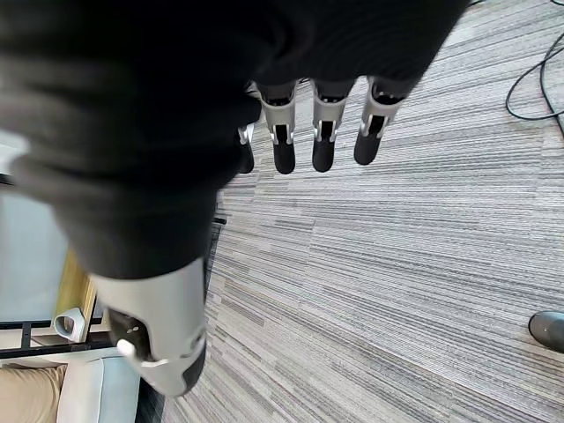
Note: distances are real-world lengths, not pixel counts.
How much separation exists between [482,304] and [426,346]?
0.141 meters

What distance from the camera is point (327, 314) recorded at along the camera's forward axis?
77.4cm

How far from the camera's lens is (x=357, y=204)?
77.0 centimetres

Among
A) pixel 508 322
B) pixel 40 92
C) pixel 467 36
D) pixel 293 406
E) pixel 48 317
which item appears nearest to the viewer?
pixel 40 92

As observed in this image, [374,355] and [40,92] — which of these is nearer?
[40,92]

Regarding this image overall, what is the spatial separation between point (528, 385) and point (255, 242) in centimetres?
81.2

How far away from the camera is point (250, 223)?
1114 mm

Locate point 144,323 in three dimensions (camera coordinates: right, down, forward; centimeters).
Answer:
(-2.9, 2.3, 6.5)

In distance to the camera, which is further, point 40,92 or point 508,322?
point 508,322

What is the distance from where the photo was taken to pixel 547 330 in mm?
430

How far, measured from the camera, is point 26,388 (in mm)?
1303

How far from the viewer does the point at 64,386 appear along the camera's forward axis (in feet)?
4.396

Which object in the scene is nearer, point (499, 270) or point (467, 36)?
point (499, 270)

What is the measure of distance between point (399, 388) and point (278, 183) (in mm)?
713

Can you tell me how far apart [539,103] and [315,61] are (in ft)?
2.297

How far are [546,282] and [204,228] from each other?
63.8 centimetres

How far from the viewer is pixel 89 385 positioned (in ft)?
3.791

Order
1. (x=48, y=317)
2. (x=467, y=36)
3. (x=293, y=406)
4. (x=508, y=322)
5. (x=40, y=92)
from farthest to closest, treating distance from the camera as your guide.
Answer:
(x=48, y=317)
(x=293, y=406)
(x=467, y=36)
(x=508, y=322)
(x=40, y=92)

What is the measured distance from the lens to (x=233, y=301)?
1.103 m

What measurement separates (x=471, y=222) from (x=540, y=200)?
11.3 cm

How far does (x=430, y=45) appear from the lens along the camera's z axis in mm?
67

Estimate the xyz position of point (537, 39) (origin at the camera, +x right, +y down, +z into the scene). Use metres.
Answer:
(0.532, -0.369, 0.533)

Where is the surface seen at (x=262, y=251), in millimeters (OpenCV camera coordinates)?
(-27, 101, 1029)
